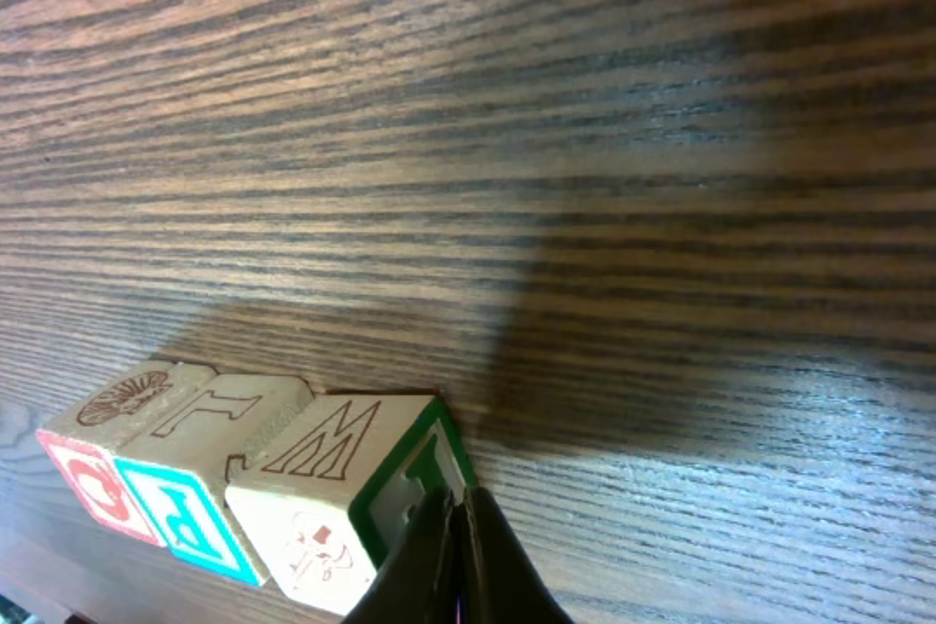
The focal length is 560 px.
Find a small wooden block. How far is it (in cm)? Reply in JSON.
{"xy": [331, 487], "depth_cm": 8.9}
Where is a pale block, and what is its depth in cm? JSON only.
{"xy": [82, 439], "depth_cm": 11.8}
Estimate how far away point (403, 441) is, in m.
0.096
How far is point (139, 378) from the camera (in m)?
0.139
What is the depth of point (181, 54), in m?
0.092
